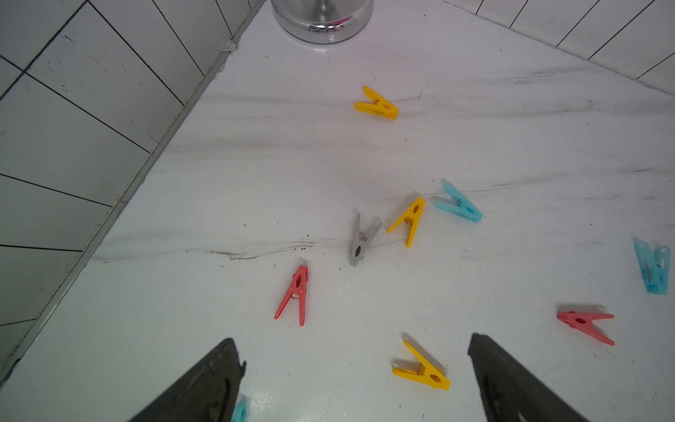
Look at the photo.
What's the distance between the gripper's fingertips and the yellow clothespin at x=383, y=109 (centimeters)? Answer in a sentence.
The yellow clothespin at x=383, y=109 is located 27.1 cm from the end effector's fingertips.
What's the distance between the gripper's fingertips and the red clothespin at x=299, y=283 (centimeters)? Answer in a sentence.
The red clothespin at x=299, y=283 is located 16.6 cm from the end effector's fingertips.
What's the distance between the gripper's fingertips and the teal clothespin at x=465, y=208 (centimeters)? Answer in a sentence.
The teal clothespin at x=465, y=208 is located 23.2 cm from the end effector's fingertips.
